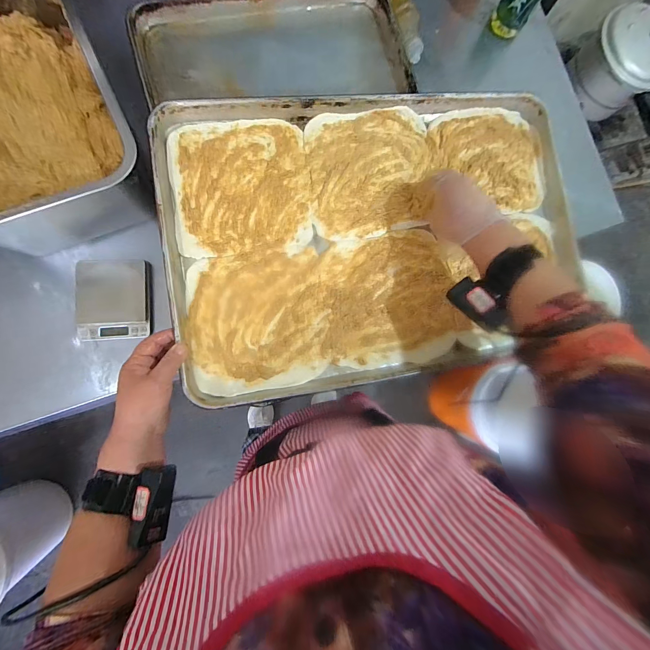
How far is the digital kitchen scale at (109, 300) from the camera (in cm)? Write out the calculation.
Endpoints: (114, 260), (114, 339)
True size ≈ 12.5 cm
Size in the image = 339 − 260 = 79 px
Focal length ≈ 310 px
Distance from the camera = focal length × true size ÷ size in the image = 310 × 12.5 ÷ 79 = 49.1 cm
